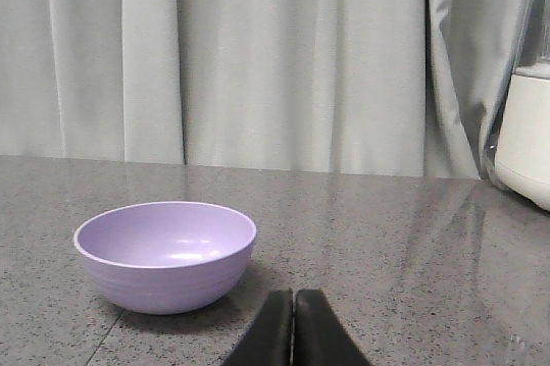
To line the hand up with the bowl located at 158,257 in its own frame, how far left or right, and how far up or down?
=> Left 11.4 cm, down 13.1 cm.
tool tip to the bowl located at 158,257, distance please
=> 33.7 cm.
